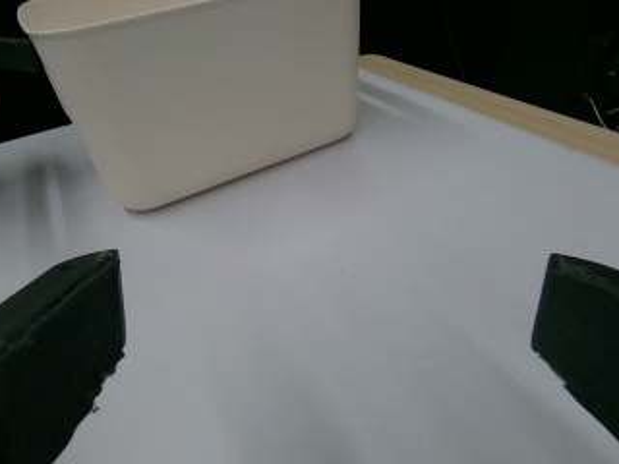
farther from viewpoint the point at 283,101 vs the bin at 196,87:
The point at 283,101
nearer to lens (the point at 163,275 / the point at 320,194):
The point at 163,275
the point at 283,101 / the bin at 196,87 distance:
7.7 cm
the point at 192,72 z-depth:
29.5 cm
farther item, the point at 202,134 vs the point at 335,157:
The point at 335,157
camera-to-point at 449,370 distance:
21.4 cm
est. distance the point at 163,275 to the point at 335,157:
19.1 cm
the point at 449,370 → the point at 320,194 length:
17.9 cm
